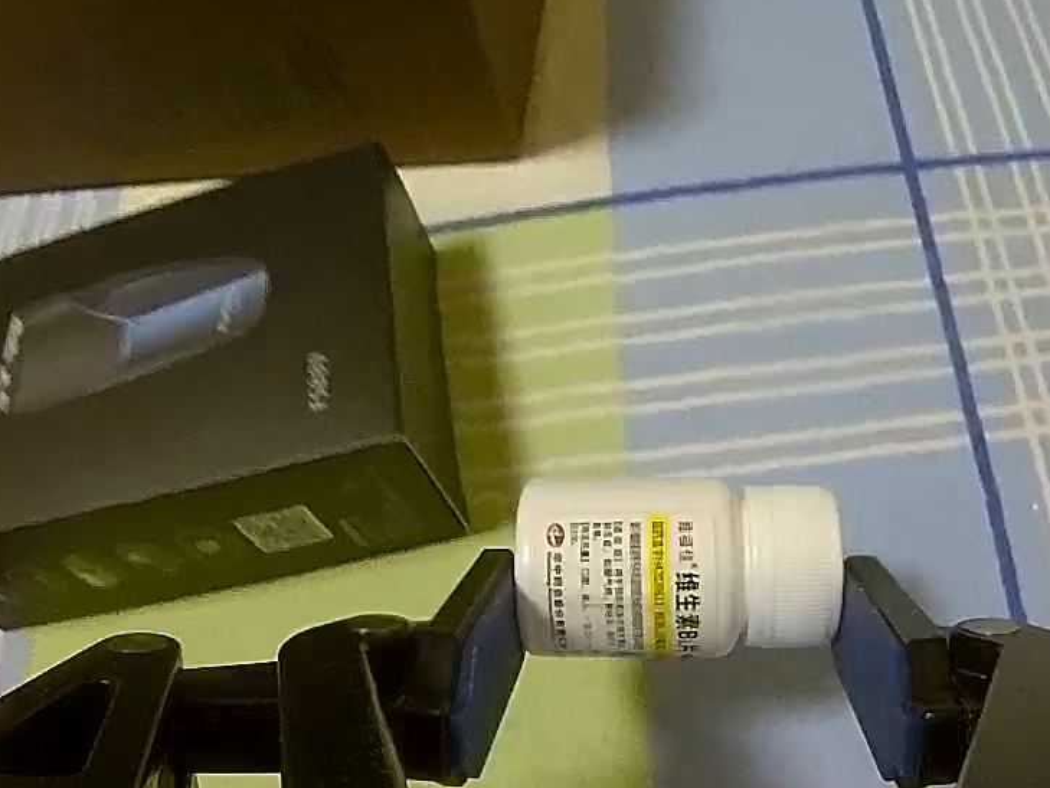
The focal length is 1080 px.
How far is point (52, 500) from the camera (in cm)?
18.7
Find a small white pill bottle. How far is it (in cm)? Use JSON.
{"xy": [621, 569], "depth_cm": 13.3}
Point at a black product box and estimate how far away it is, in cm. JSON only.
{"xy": [205, 394], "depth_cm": 19.7}
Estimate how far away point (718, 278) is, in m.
0.25
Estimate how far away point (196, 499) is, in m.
0.19
